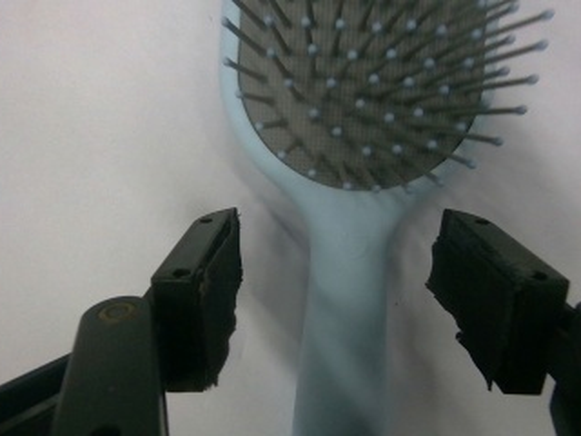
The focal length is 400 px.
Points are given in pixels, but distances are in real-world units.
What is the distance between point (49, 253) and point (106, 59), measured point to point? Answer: Approx. 5.9 cm
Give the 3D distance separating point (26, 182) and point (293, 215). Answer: Approx. 7.9 cm
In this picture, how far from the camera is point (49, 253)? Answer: Approx. 11.8 cm
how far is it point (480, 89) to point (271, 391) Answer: Approx. 10.1 cm
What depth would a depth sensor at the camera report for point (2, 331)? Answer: Approx. 11.9 cm
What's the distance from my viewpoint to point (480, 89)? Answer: Approx. 8.2 cm
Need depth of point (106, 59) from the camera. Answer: Approx. 11.4 cm
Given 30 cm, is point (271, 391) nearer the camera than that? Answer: Yes
